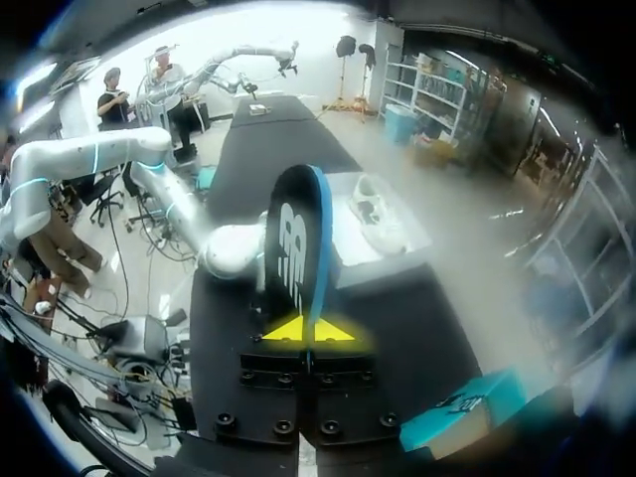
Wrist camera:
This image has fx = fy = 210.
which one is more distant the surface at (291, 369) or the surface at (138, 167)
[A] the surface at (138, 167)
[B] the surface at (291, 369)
A
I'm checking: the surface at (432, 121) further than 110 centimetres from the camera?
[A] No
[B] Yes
B
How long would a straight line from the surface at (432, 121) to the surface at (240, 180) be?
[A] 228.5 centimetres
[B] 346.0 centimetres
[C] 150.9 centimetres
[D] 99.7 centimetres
B
